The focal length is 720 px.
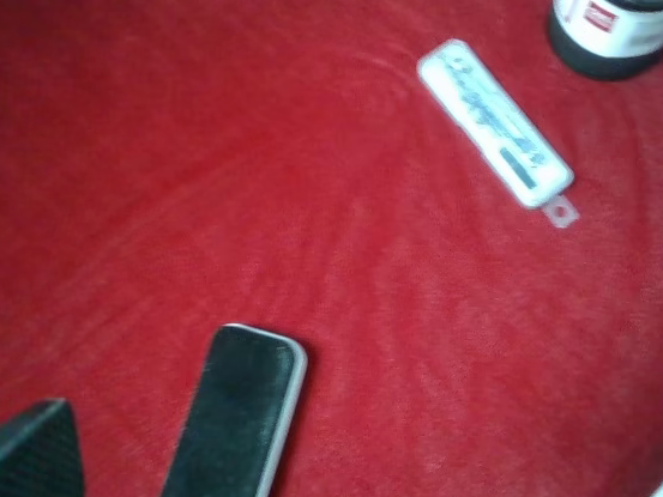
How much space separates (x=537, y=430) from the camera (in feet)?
1.463

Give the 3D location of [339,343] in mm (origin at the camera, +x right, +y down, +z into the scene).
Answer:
(5, 62, 470)

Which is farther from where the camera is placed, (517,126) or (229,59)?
(229,59)

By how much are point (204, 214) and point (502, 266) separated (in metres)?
0.204

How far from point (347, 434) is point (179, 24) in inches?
12.31

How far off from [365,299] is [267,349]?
0.246 ft

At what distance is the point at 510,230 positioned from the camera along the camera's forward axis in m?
0.478

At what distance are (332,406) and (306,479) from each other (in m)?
0.047

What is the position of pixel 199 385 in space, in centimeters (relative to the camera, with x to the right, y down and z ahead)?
(-7.9, 8.2, 44.1)

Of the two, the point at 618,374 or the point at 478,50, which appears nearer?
the point at 618,374

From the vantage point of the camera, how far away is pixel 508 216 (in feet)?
1.577

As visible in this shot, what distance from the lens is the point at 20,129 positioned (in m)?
0.525

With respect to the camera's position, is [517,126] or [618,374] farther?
[517,126]

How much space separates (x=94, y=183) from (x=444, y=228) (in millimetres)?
242

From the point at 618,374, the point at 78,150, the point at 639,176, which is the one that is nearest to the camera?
the point at 618,374

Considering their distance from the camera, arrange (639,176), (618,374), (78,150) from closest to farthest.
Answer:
1. (618,374)
2. (639,176)
3. (78,150)

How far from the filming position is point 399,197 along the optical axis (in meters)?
0.491

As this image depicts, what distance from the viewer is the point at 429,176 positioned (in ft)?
1.614

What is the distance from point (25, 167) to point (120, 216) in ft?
0.254

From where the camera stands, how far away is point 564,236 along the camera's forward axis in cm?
47.4

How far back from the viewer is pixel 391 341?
0.468 metres

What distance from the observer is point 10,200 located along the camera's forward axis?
0.513 meters

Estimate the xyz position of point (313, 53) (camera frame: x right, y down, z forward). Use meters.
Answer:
(-0.013, -0.138, 0.521)
